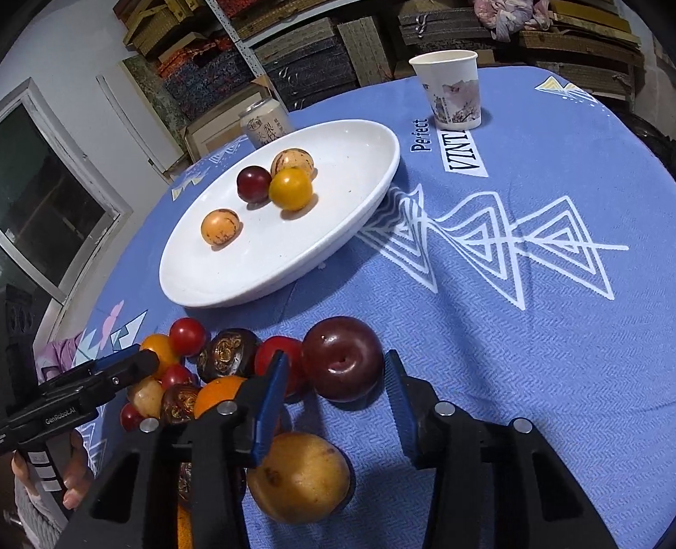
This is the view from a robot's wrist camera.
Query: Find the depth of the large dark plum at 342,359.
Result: The large dark plum at 342,359 sits about 11.1 centimetres away.
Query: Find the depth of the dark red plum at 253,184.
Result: The dark red plum at 253,184 sits about 25.2 centimetres away.
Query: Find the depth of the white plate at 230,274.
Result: The white plate at 230,274 sits about 21.9 centimetres away.
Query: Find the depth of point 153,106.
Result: Point 153,106 sits about 109.1 centimetres away.
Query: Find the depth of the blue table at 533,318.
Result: The blue table at 533,318 sits about 10.9 centimetres away.
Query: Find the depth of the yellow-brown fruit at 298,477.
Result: The yellow-brown fruit at 298,477 sits about 8.1 centimetres away.
